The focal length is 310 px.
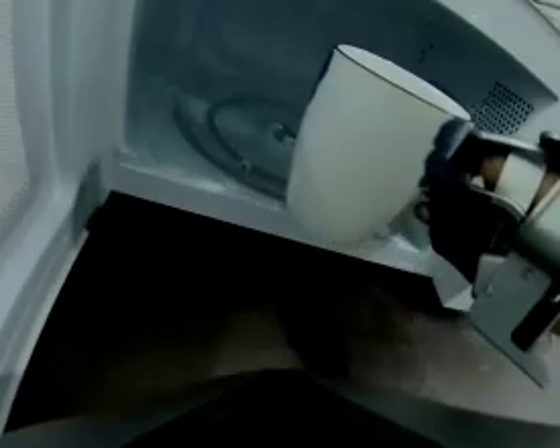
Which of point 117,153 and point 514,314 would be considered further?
point 117,153

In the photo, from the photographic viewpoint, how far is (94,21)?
4.65 inches

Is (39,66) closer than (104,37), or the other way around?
(39,66)

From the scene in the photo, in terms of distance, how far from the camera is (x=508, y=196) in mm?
149

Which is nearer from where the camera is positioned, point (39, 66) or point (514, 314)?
point (39, 66)

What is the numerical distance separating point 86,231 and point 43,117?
10.1cm

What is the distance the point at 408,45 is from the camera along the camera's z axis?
1.140 ft

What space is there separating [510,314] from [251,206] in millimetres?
185

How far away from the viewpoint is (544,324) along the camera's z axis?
0.14 metres

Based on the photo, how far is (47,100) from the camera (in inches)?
4.59

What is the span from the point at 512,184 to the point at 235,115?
0.868ft

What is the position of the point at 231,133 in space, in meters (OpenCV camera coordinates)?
(-0.048, -0.089, 0.292)

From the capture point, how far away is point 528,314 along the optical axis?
143 mm

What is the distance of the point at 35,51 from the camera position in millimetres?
94

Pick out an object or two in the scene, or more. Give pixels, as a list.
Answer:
- cup (365, 147)

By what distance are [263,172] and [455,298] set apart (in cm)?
22.2

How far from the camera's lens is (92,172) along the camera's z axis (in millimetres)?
184

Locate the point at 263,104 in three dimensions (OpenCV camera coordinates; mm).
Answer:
(-20, -146, 361)
